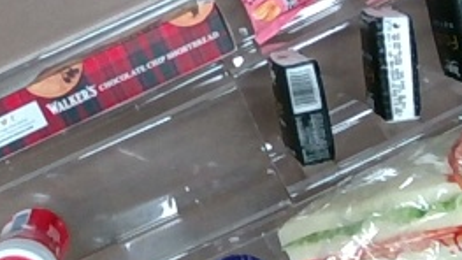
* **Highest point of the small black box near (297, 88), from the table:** 144 mm
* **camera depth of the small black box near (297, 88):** 456 mm
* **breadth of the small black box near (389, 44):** 35 mm
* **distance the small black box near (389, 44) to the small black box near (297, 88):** 68 mm
